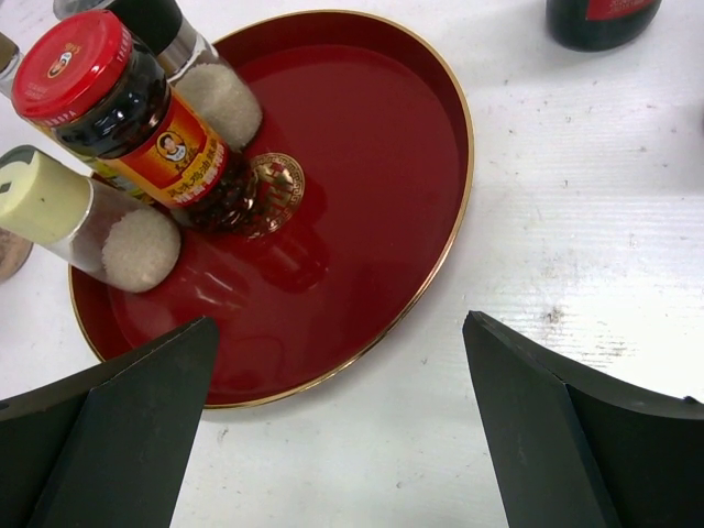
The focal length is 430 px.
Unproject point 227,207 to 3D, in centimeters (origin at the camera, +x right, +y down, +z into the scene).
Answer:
(-8.4, -4.0, 28.5)

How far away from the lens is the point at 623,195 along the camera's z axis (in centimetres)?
23.4

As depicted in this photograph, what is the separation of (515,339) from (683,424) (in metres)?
0.063

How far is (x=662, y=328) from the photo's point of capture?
8.08 inches

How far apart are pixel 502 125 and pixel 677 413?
24.5 cm

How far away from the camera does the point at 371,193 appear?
281mm

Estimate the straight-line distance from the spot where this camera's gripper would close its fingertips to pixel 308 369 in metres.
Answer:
0.109

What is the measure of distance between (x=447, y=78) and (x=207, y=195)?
0.167 meters

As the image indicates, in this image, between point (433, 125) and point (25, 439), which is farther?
point (433, 125)

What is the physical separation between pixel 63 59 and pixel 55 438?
0.206 m

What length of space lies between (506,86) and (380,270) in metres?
0.150

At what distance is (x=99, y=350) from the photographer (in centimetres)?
27.7

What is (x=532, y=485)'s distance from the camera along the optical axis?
0.303 feet

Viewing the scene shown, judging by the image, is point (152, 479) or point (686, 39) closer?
point (152, 479)

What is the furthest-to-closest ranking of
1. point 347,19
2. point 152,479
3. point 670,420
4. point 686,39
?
point 347,19
point 686,39
point 152,479
point 670,420

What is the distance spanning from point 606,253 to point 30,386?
0.400 m

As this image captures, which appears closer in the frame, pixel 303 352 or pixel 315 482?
pixel 315 482

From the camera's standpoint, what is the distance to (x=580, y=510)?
0.243 ft

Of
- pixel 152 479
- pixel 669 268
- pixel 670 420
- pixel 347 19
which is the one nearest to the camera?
pixel 670 420

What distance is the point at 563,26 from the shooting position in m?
0.268

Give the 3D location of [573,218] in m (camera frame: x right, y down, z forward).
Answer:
(0.122, -0.027, 0.238)

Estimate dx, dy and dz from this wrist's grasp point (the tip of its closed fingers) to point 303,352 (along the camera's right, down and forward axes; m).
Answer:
(-0.025, 0.030, 0.105)

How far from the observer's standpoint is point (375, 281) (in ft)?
0.842

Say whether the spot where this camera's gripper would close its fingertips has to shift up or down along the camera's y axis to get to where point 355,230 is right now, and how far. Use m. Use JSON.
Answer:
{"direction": "up", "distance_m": 0.043}

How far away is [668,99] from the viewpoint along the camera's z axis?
0.246 metres

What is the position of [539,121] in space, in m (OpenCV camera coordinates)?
(0.115, -0.091, 0.267)

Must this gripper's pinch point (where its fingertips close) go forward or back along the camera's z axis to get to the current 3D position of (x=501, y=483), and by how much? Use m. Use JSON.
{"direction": "back", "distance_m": 0.036}
